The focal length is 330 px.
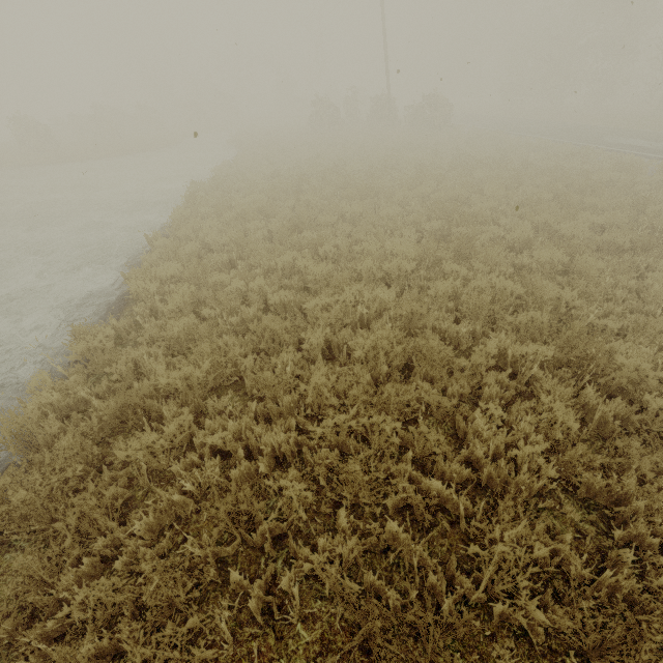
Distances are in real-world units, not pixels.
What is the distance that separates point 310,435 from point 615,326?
4832 millimetres

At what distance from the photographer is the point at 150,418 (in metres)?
4.35

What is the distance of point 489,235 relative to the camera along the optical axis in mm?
7953

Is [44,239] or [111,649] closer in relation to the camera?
[111,649]

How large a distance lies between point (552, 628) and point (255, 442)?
2.92 m

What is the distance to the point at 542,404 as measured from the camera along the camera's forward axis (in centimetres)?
412

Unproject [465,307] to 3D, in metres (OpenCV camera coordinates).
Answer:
(2.26, -0.41, 5.59)

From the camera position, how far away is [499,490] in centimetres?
306

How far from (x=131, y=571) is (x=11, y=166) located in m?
30.9

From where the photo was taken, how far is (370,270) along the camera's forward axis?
21.8 ft

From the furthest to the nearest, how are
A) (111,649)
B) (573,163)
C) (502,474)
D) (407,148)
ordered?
(407,148) > (573,163) > (502,474) > (111,649)

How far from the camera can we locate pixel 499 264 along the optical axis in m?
6.79

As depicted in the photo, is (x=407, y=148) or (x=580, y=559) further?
(x=407, y=148)

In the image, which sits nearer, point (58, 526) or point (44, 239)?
point (58, 526)

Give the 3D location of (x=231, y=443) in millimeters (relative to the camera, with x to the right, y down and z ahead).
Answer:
(-1163, 1307, 3855)

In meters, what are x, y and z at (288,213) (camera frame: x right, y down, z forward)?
(-1.30, -3.57, 10.05)

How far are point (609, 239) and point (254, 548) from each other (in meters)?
8.84

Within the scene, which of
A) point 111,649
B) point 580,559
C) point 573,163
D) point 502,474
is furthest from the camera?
point 573,163

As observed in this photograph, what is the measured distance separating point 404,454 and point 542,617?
5.71ft

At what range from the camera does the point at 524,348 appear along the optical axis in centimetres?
443

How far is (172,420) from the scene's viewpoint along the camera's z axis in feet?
12.3
